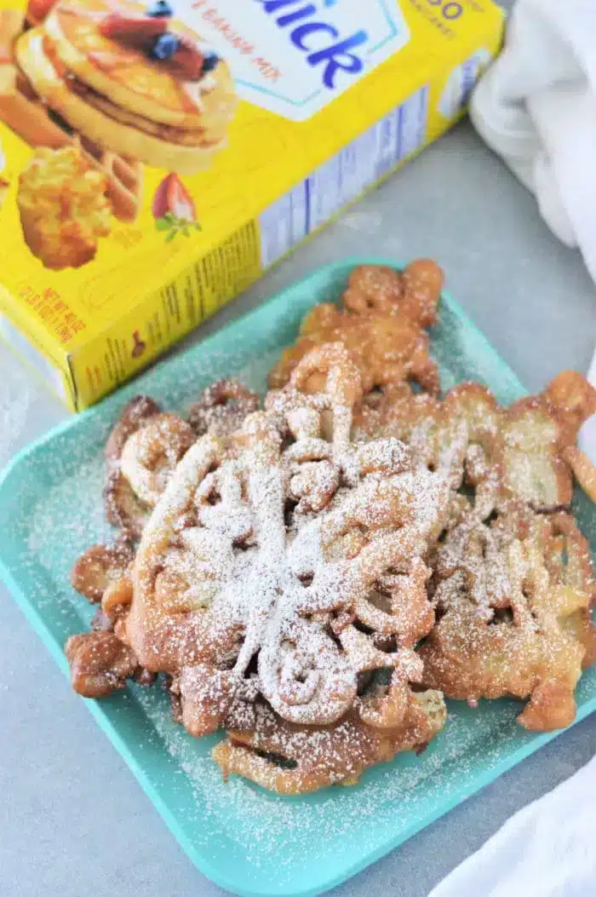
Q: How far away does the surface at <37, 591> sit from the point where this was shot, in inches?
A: roughly 30in
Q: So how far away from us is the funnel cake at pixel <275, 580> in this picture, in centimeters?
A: roughly 70cm
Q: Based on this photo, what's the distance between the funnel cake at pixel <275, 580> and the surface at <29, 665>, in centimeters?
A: roughly 15cm
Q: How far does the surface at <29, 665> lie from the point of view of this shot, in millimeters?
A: roughly 789mm
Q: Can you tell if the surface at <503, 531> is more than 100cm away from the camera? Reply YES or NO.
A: NO
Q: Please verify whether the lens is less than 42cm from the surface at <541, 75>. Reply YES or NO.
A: NO
